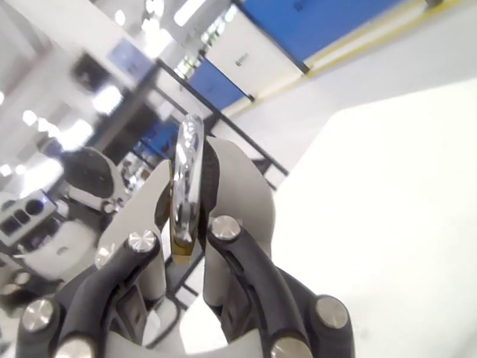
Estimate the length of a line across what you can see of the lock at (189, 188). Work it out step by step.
Physical size ~ 1.0 cm
Edges: (171, 187), (200, 189)
Apparent size = sqrt((200 - 171)**2 + (189 - 187)**2) = 29 px
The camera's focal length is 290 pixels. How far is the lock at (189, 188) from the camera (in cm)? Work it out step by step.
Distance from the camera = focal length * physical size / apparent size = 290 * 1.0 / 29 = 10.0 cm
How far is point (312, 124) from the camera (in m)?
2.253
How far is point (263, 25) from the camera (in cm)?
279.6
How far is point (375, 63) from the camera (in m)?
2.010
